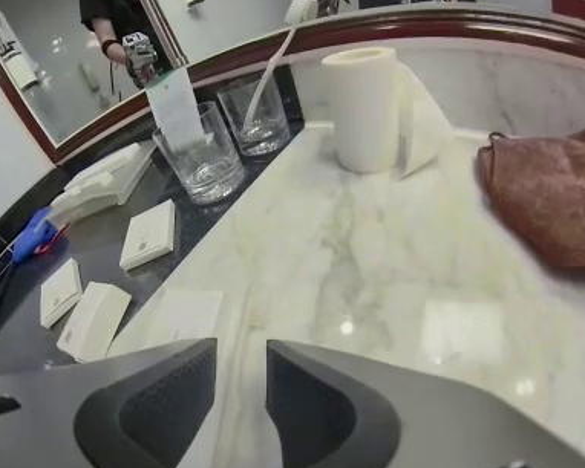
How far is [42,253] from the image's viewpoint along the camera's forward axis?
278 mm

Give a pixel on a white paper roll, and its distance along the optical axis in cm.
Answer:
(365,107), 17.6 cm

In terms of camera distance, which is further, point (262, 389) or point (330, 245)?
point (330, 245)

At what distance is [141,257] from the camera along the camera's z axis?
0.198 metres

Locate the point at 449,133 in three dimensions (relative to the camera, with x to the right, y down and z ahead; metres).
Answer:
(0.150, -0.090, 0.191)

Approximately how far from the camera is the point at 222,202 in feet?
0.802

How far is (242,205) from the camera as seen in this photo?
23.2 cm

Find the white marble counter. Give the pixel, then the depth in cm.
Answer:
(443, 271), 14.2 cm

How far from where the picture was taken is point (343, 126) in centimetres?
20.1

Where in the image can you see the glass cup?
(259,120)

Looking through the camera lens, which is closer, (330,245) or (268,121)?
(330,245)

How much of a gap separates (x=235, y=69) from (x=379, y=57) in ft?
0.779

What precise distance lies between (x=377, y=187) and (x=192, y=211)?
197 millimetres

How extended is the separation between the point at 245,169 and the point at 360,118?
153mm

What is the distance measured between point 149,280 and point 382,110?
0.842ft

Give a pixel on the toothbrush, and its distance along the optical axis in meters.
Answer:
[262, 84], 0.246 meters

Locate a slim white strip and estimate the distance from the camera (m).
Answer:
(230,430), 0.102 m

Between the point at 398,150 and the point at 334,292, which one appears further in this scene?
the point at 398,150

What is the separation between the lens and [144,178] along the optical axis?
35.6cm

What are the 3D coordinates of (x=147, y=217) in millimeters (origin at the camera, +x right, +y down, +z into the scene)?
(-172, -18, 240)

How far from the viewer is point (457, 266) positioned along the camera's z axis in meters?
0.141

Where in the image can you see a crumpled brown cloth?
(579, 199)

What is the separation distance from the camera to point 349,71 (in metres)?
0.156
